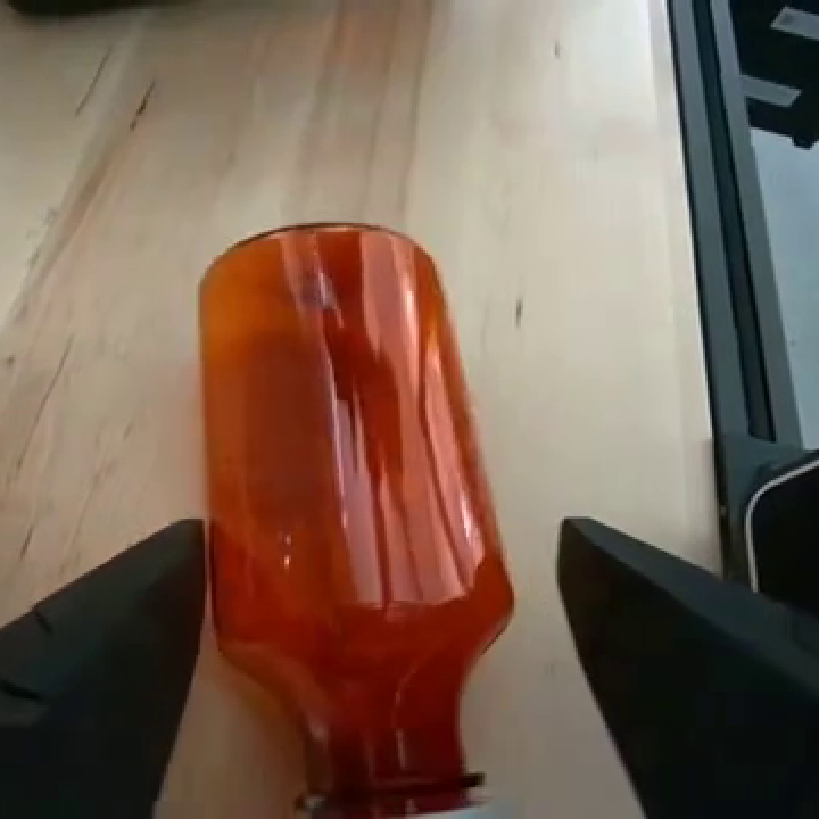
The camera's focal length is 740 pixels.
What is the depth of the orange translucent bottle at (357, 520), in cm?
10.4
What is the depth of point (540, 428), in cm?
14.4
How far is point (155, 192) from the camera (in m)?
0.15
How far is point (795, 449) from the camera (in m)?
0.15
